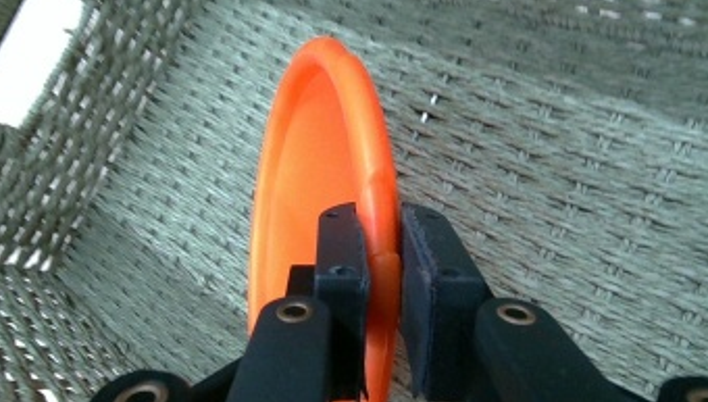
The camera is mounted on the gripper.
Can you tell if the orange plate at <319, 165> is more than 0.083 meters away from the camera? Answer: Yep.
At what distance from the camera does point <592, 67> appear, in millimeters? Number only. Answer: 200
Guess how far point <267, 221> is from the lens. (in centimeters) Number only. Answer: 23
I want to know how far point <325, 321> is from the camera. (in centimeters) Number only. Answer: 7
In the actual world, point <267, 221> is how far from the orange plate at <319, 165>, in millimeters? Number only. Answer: 46
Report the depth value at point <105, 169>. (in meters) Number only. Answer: 0.30
